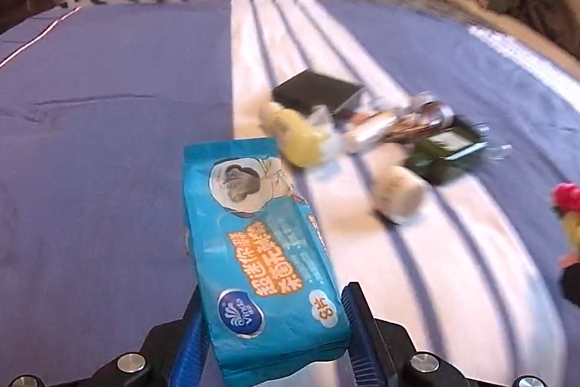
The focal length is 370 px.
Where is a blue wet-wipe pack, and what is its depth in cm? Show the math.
Position in the image: (257, 246)
Opposite edges: (197, 273), (318, 236)
Span in pixels = √((318 − 197)² + (273 − 236)²) = 127 px
Real span ≈ 4.3 cm
Distance from the camera = focal length × real span / span in pixels = 370 × 4.3 / 127 = 12.5 cm
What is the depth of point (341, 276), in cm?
20.9
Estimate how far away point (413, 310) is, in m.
0.191
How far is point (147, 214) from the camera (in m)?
0.238
